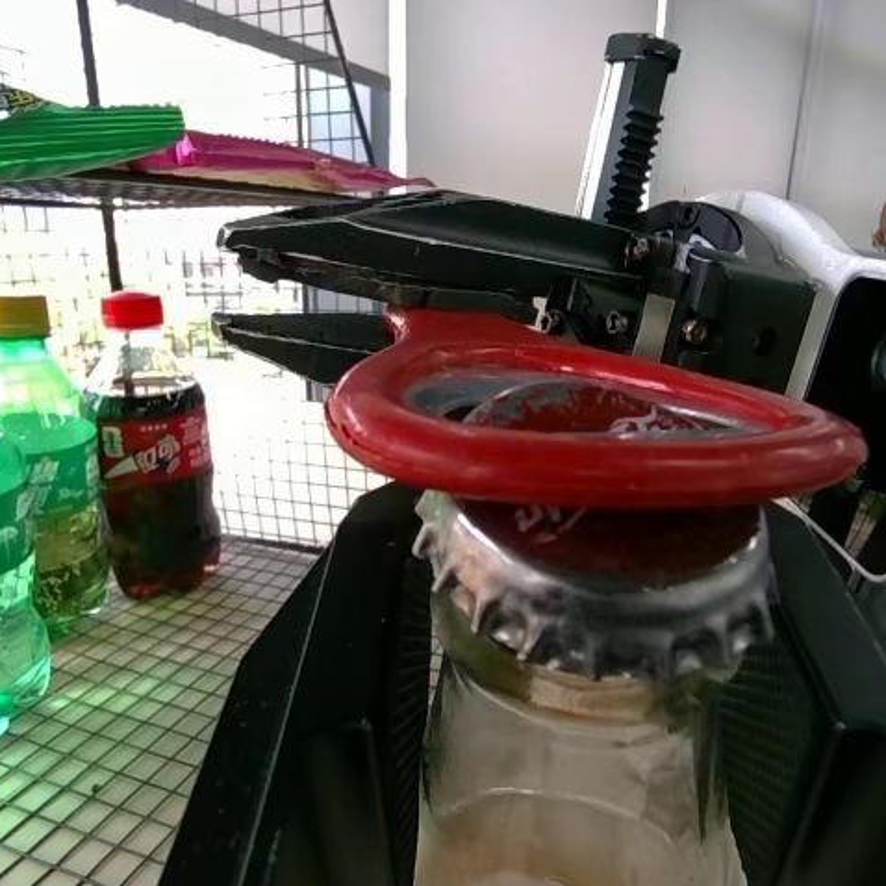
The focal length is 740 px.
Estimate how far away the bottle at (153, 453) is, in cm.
38.2
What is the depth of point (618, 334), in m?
0.128
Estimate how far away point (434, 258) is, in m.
0.108
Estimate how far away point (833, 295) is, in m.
0.119
